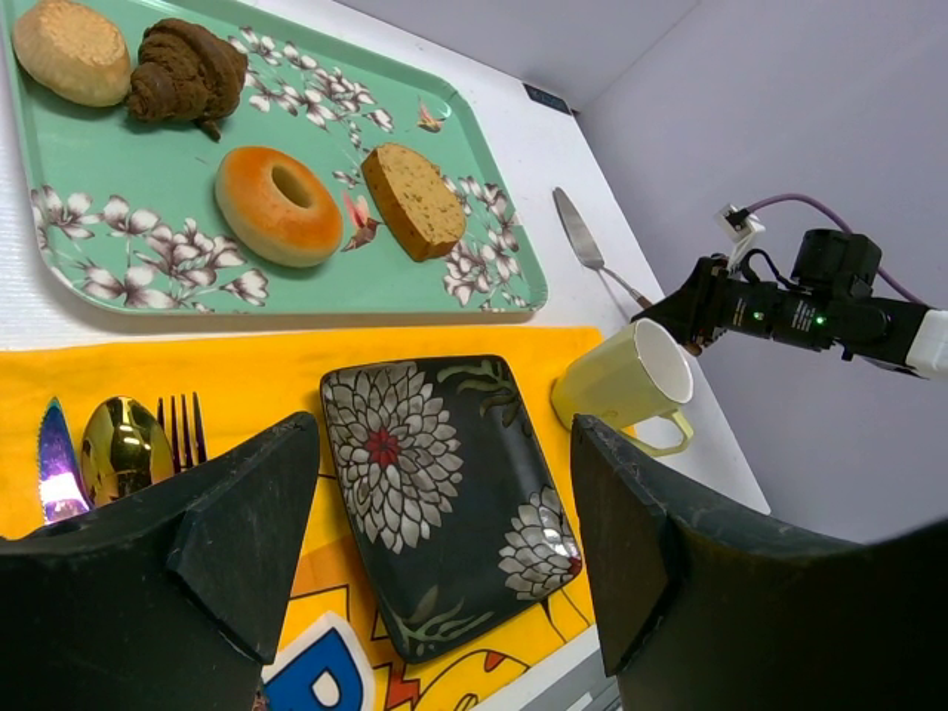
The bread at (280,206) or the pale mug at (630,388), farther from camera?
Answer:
pale mug
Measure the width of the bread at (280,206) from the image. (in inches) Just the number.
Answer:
3.8
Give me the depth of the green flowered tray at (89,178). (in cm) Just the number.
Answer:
36.1
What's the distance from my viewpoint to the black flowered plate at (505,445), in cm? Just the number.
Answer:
47.9
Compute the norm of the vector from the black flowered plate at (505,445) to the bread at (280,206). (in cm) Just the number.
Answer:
25.1
